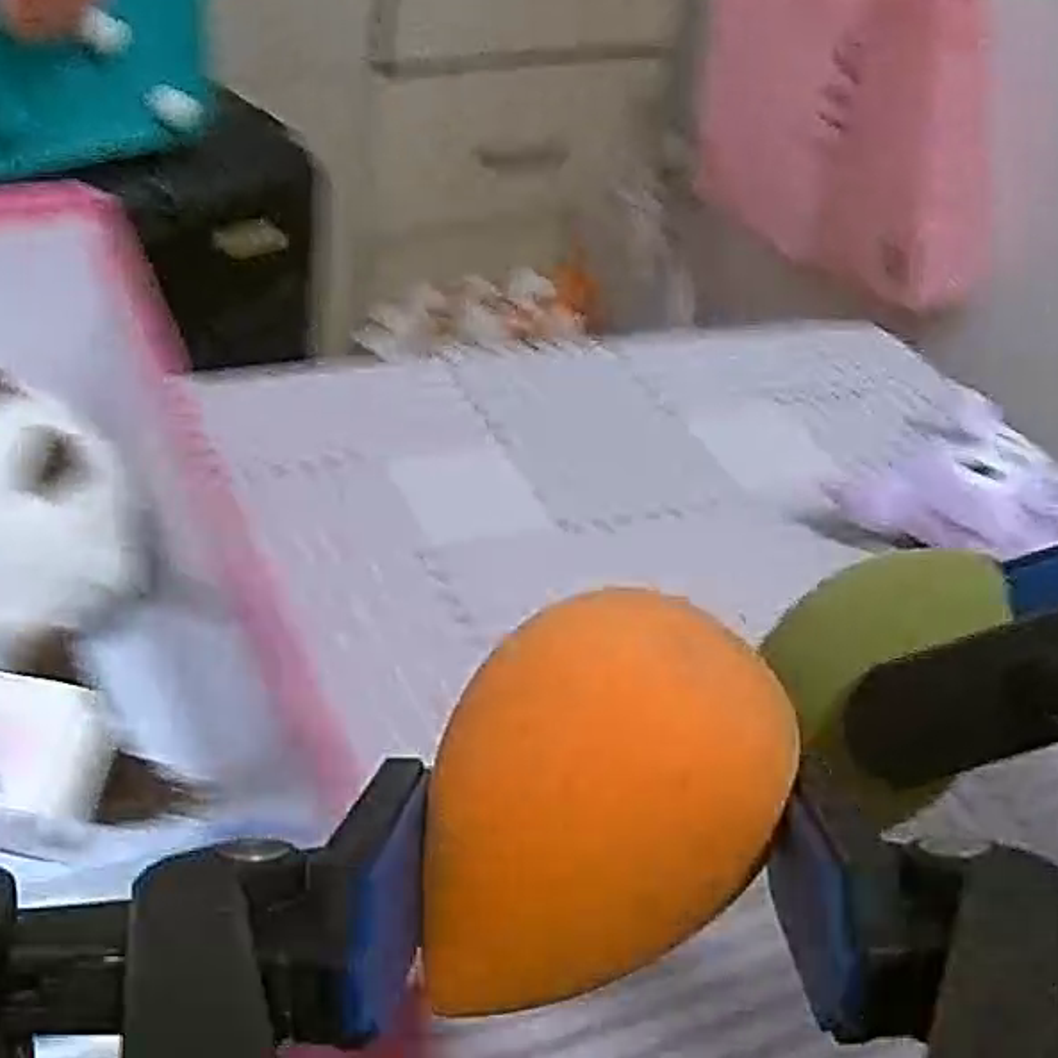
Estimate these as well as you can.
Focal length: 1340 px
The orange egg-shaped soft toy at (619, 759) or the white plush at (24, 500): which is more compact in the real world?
The orange egg-shaped soft toy.

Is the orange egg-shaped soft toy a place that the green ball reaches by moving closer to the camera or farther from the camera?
Closer.

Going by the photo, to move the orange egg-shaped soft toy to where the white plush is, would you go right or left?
Left.

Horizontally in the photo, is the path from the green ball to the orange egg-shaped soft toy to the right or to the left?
Left.

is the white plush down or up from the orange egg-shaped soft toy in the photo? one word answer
Up.

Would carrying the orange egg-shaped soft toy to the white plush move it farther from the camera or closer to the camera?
Farther.

